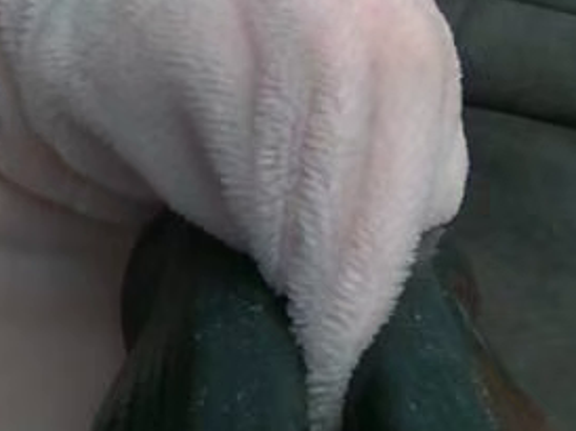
Length of the straight line joining the surface at column 331, row 95 and the surface at column 28, row 259? Give it in inches. Round it. Return JSON. Answer: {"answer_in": 2}
The surface at column 28, row 259 vs the surface at column 331, row 95, which is nearer the lens? Return JSON. Answer: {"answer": "surface at column 331, row 95"}
Determine whether the plush fabric at column 181, row 55 is positioned at a distance of less than 1 inch from the camera. Return JSON. Answer: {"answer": false}
From this vantage point, how far off is the surface at column 219, row 236? Give it in inches. Round it. Return JSON. Answer: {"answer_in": 3}
Is distance camera to the surface at column 274, row 209 smaller than 4 inches? Return JSON. Answer: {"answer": true}
Tell me which of the surface at column 278, row 158 and the surface at column 15, row 354 is more distant from the lens. Return JSON. Answer: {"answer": "surface at column 15, row 354"}
If you stretched a string from the surface at column 15, row 354 straight to the plush fabric at column 181, row 55, how long would it be? Give it in inches. Round it. Return JSON. Answer: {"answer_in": 2}
